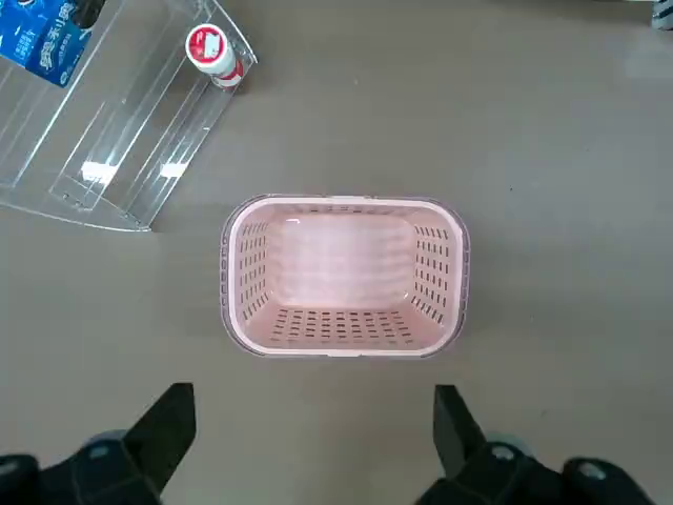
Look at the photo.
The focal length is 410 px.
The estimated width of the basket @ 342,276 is 198mm.
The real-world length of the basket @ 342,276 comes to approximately 301mm.
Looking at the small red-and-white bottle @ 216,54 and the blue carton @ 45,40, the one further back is the small red-and-white bottle.
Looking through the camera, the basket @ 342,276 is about 667mm away.
